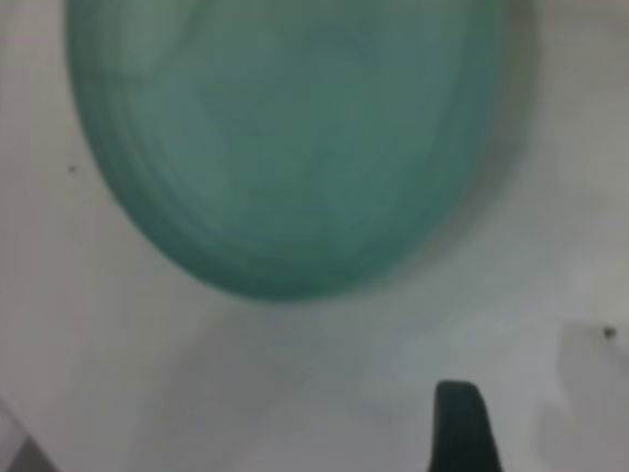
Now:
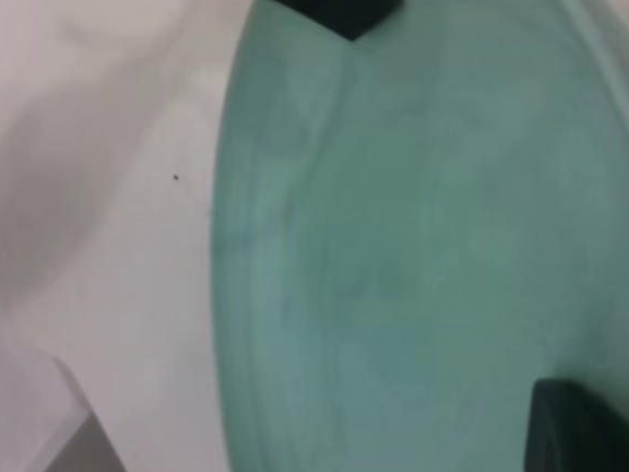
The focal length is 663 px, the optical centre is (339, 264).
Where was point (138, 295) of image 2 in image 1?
[41, 293]
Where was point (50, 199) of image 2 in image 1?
out of view
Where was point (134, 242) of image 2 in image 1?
[29, 237]
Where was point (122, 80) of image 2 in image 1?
out of view
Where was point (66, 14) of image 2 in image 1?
out of view
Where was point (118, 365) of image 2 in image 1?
[30, 369]
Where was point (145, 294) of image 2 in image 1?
[49, 290]
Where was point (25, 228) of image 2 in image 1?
out of view
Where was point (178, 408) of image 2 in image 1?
[100, 402]
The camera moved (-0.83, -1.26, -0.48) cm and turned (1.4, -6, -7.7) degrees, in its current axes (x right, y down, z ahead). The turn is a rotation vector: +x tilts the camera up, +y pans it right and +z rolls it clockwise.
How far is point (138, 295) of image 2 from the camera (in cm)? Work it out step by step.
In image 1: (41, 293)
Lens distortion: small
Corrected for the turn = (41, 293) rotated by (-1.4, 6, 7.7) degrees = (118, 274)
Shift in y = 274 - 295 = -21 px
Pixels from centre = 274 - 264 = 10 px
Depth = (focal length * move down - pixels from centre * move ahead) / shift = (663 * (-1.26) - 10 * (-0.48)) / (-21) = (-835.38 - (-4.8)) / (-21) = -830.58 / (-21) = 39.6 cm
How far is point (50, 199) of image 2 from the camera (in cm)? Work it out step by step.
In image 1: out of view, so can't triangulate
Estimated depth: about 43.7 cm
